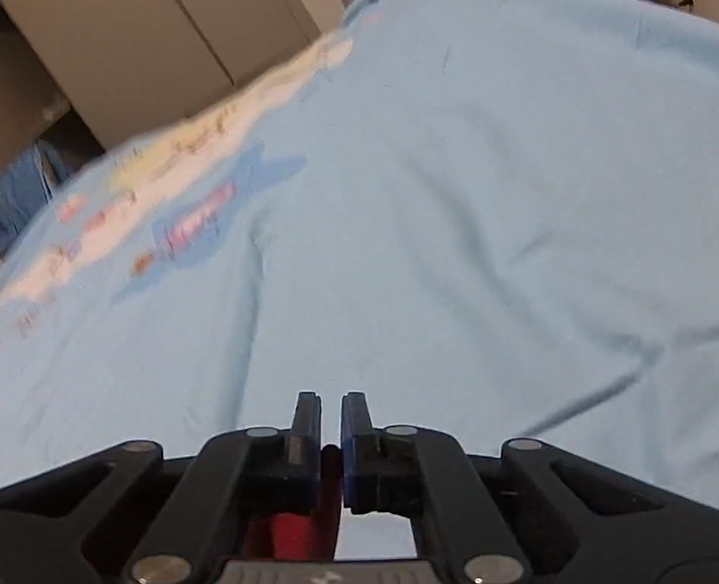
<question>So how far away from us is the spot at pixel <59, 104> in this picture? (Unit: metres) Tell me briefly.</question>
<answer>About 2.8 metres from the camera.</answer>
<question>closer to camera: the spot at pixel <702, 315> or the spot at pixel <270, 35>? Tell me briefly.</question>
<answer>The spot at pixel <702, 315> is closer.</answer>
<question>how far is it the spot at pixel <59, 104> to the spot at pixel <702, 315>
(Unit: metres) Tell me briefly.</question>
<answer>They're about 3.4 metres apart.</answer>
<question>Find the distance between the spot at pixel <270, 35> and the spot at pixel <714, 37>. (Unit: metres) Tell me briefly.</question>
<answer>It comes to 2.4 metres.</answer>
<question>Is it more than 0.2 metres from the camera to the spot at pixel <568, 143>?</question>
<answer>Yes</answer>
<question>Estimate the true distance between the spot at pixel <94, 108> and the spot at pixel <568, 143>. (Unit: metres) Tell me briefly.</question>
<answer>Roughly 2.8 metres.</answer>
